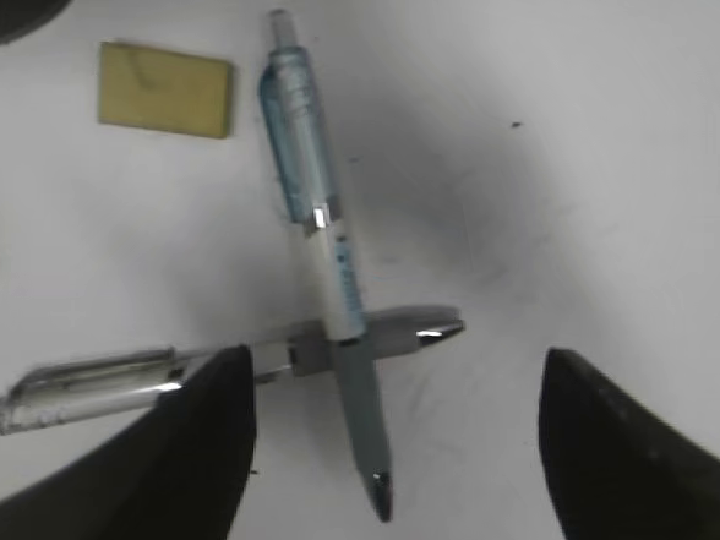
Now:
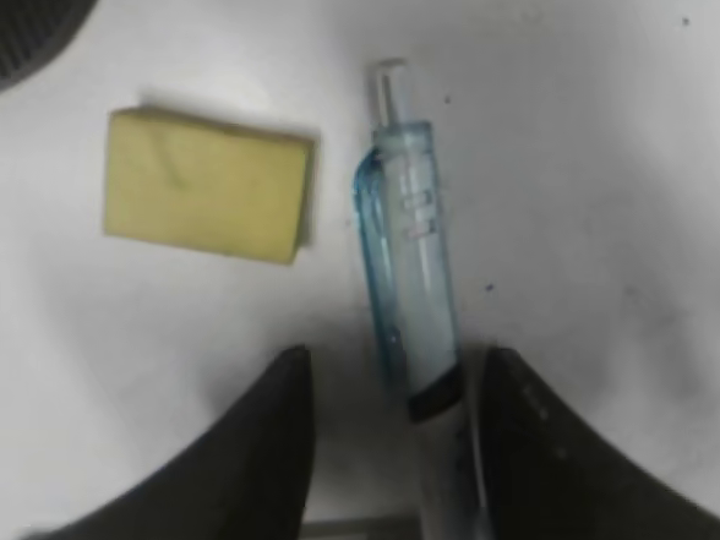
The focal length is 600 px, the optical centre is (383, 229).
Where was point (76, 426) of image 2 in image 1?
[71, 275]
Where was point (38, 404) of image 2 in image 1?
[43, 259]
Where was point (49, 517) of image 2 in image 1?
[48, 350]
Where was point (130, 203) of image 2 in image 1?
[115, 99]
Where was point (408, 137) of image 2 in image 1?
[289, 55]
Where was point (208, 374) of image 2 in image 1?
[167, 229]
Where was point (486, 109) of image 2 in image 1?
[338, 42]
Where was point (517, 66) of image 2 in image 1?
[354, 16]
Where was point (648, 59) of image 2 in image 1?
[429, 11]
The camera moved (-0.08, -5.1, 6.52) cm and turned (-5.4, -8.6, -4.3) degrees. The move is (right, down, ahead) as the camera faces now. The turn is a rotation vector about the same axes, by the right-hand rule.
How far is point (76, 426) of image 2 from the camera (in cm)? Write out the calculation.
In image 1: (71, 275)
Lens distortion: small
With the camera's turn undone = (71, 275) rotated by (5.4, 8.6, 4.3) degrees = (178, 198)
Shift in y = 198 - 426 = -228 px
Pixels from centre = 198 - 229 = -31 px
Depth = (focal length * move down - pixels from centre * move ahead) / shift = (600 * (-5.1) - (-31) * 6.52) / (-228) = (-3060 - (-202.12)) / (-228) = -2857.88 / (-228) = 12.5 cm
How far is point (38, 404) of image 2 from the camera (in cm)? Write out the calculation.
In image 1: (43, 259)
Lens distortion: small
With the camera's turn undone = (43, 259) rotated by (5.4, 8.6, 4.3) degrees = (154, 182)
Shift in y = 182 - 404 = -222 px
Pixels from centre = 182 - 229 = -47 px
Depth = (focal length * move down - pixels from centre * move ahead) / shift = (600 * (-5.1) - (-47) * 6.52) / (-222) = (-3060 - (-306.44)) / (-222) = -2753.56 / (-222) = 12.4 cm
